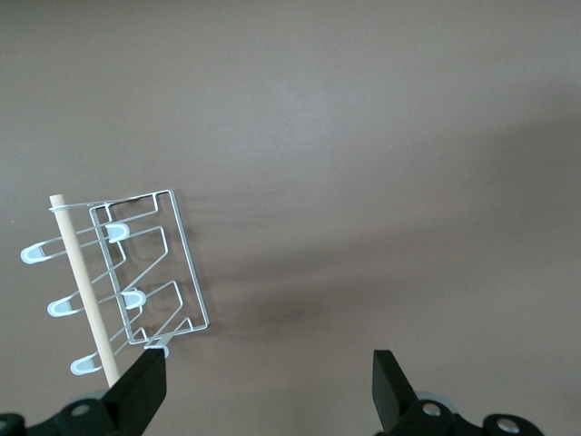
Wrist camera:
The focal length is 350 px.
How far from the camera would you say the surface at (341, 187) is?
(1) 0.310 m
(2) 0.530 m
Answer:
2
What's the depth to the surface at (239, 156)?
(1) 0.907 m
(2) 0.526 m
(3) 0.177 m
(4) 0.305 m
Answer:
2
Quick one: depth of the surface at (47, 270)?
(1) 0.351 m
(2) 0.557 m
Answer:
2
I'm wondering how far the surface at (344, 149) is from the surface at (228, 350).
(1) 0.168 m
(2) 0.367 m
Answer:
2
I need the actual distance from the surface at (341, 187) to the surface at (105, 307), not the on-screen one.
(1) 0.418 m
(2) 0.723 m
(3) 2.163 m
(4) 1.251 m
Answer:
1
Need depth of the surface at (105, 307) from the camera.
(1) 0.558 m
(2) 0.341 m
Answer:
1
